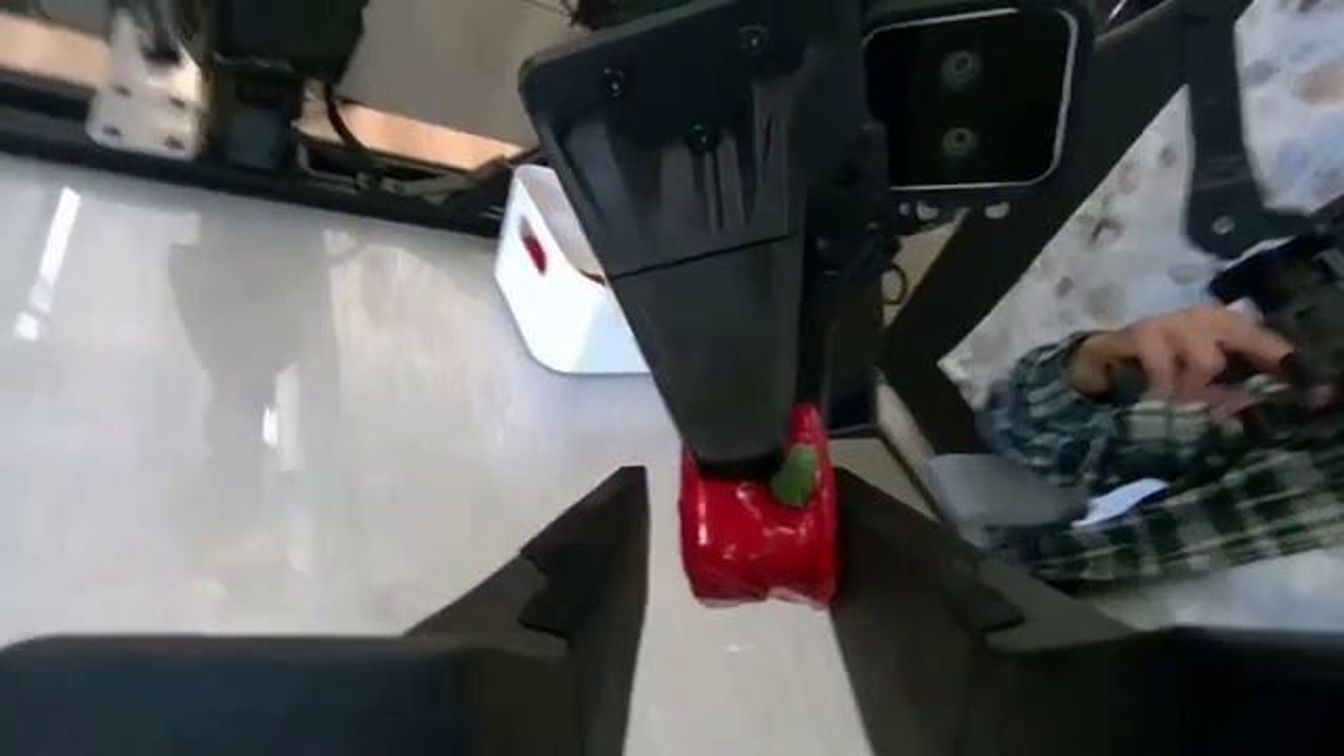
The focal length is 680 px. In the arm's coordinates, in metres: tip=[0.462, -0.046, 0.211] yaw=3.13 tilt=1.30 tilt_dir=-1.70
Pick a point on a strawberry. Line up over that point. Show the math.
Strawberry: pixel (757, 534)
Going straight down, the gripper lands at: (739, 502)
Error right in the picture ~ -0.003 m
Error up in the picture ~ -0.014 m
Picture right, in the arm's axes = (cos(yaw), sin(yaw)) = (cos(3.13), sin(3.13)) = (-1.000, 0.012)
Picture up, in the arm's axes = (-sin(yaw), cos(yaw)) = (-0.012, -1.000)
Move = error right * picture right + error up * picture up = -0.003 * (-1.000, 0.012) + (-0.014) * (-0.012, -1.000) = (0.003, 0.014) m
Goal = tip + move = (0.462, -0.046) + (0.003, 0.014) = (0.465, -0.032) m
Length of the move = sqrt(0.003**2 + 0.014**2) = 0.014 m
Lined up before moving (within 0.02 m)? 0.014 < 0.02, so yes
